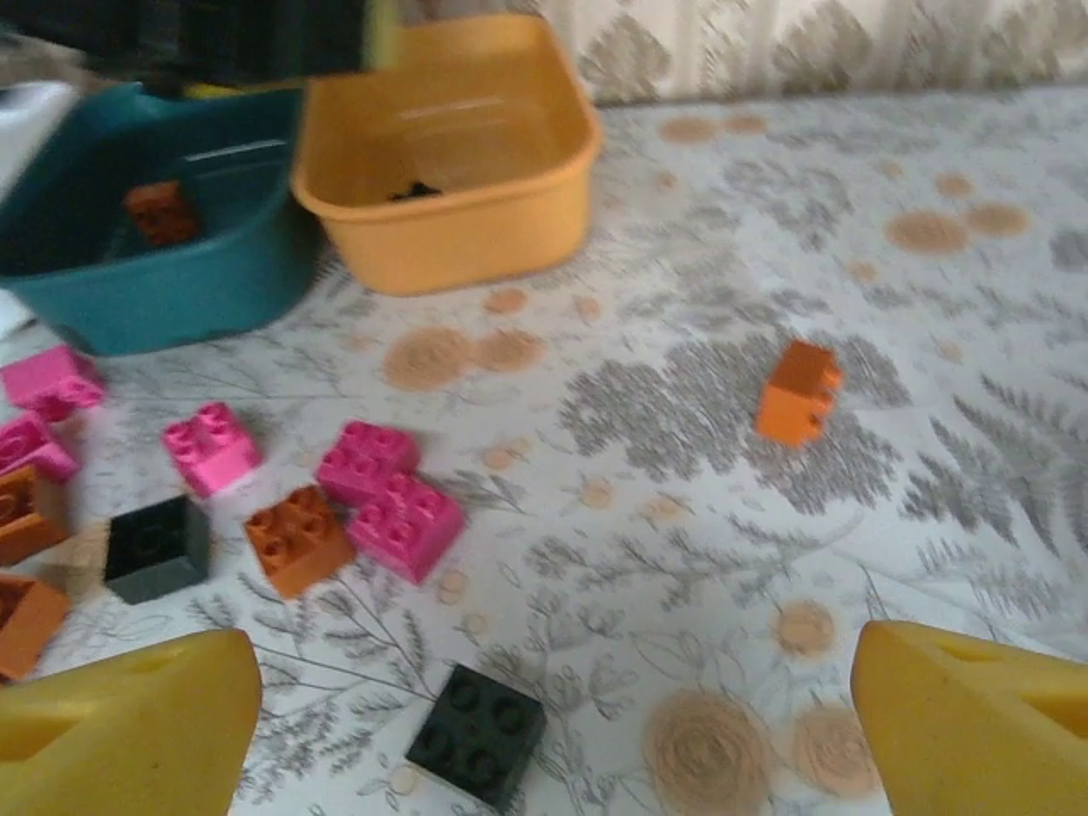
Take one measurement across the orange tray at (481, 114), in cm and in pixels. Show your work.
Physical size ≈ 16.2 cm
Edge pixels: (292, 185), (599, 124)
Size in pixels = sqrt((599 - 292)^2 + (185 - 124)^2) = 313 px
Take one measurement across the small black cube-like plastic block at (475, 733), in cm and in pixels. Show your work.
Physical size ≈ 3.3 cm
Edge pixels: (432, 710), (528, 762)
Size in pixels = sqrt((528 - 432)^2 + (762 - 710)^2) = 109 px
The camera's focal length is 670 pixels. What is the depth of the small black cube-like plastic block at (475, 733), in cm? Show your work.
Depth = focal length * physical size / size in pixels = 670 * 3.3 / 109 = 20.3 cm
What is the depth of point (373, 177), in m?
0.461
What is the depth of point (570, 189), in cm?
33.7
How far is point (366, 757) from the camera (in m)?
0.218
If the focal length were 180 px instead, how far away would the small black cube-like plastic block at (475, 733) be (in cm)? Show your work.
Depth = focal length * physical size / size in pixels = 180 * 3.3 / 109 = 5.4 cm
